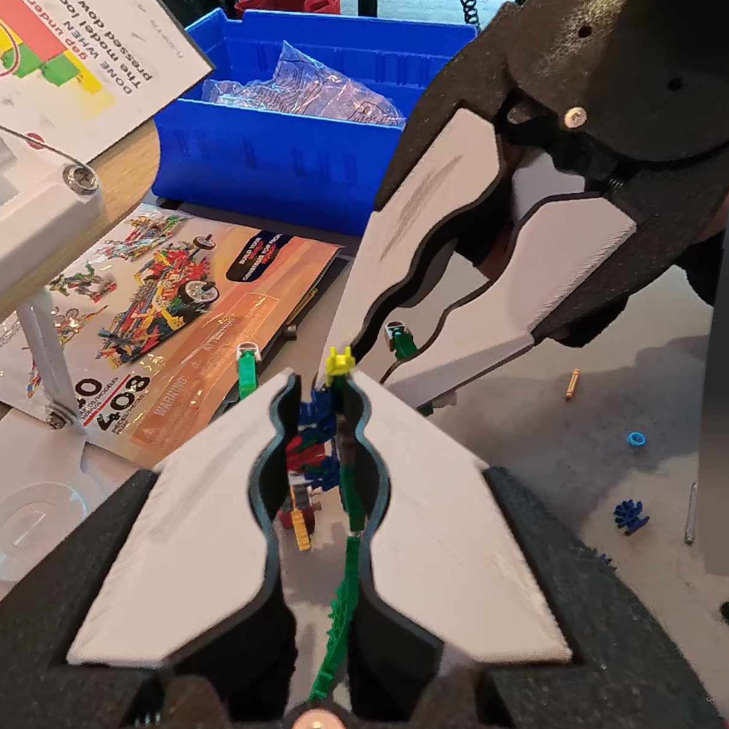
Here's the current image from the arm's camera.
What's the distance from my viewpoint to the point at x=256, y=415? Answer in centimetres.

It's roughly 11 cm from the lens.

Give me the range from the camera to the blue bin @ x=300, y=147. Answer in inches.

Roughly 16 in from the viewpoint.

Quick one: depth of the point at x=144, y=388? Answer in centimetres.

33 cm or so.

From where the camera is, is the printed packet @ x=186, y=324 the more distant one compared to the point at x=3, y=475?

yes

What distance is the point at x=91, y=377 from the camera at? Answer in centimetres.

35 cm, roughly.

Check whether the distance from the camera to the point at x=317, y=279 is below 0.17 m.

no

